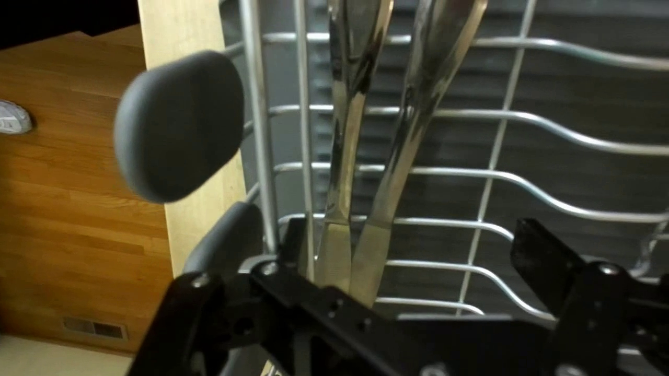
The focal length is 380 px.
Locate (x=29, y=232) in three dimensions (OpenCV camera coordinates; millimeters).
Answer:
(-1291, 180, 1606)

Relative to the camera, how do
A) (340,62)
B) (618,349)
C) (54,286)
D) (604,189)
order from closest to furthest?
1. (618,349)
2. (340,62)
3. (604,189)
4. (54,286)

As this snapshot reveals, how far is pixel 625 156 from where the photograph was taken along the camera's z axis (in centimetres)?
20.2

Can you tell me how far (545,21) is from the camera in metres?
0.173

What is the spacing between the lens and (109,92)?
1.229 m

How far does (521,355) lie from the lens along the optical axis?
3.30 inches

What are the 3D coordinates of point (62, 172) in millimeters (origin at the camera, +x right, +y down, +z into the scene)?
(-1020, -64, 1422)

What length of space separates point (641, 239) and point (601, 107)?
92 mm

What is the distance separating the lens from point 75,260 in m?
1.668

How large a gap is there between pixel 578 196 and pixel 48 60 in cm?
148.1

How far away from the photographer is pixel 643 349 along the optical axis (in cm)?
11.5

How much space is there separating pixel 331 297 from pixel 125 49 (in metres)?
1.308

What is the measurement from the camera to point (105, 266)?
5.473 ft

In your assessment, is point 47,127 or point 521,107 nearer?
point 521,107

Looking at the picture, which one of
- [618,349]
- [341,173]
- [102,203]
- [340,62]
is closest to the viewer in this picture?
[618,349]

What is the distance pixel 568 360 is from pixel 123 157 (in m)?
0.104

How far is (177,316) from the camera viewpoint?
9.3 centimetres

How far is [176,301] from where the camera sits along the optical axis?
9.8 cm

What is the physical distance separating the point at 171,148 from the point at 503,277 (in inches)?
8.83

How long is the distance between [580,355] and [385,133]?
150 mm

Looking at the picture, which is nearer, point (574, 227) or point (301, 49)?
point (301, 49)

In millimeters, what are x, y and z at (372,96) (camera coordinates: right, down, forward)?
(18, -48, 198)

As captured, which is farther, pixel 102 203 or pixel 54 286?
pixel 54 286
